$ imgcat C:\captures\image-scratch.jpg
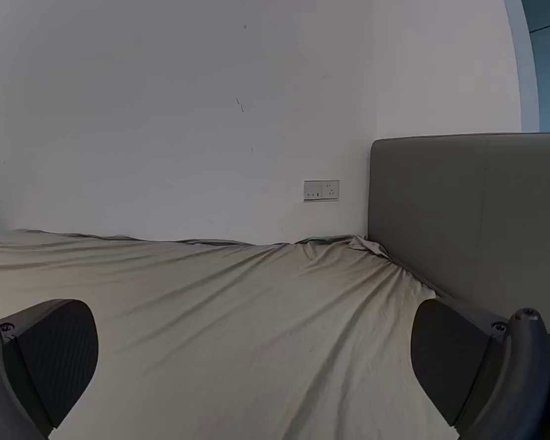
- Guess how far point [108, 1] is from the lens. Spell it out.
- Ninety-four centimetres.
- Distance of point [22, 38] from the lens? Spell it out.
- Eighty-nine centimetres.
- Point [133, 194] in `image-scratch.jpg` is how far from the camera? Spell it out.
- One hundred twenty-two centimetres.
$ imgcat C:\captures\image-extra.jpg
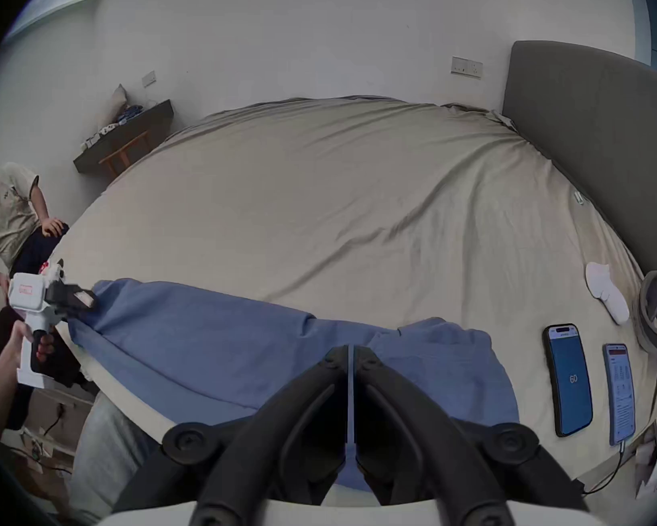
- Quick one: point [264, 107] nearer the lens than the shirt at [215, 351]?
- Nope.
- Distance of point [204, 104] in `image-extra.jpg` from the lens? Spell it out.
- One hundred twenty-one centimetres.
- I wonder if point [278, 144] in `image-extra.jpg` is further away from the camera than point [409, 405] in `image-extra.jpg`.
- Yep.
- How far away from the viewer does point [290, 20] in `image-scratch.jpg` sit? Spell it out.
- One hundred eleven centimetres.
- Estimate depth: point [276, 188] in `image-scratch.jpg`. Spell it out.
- One hundred thirty-one centimetres.
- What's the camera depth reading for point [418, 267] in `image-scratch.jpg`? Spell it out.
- Ninety-five centimetres.
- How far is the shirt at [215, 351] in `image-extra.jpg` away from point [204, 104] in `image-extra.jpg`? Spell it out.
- One hundred seventy-three centimetres.
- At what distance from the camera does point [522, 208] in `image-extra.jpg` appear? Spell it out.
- Thirty-five centimetres.
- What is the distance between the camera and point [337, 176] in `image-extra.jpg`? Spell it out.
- Forty-six centimetres.
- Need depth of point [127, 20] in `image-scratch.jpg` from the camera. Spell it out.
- Ninety-nine centimetres.
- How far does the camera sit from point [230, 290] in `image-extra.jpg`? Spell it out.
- Thirty centimetres.
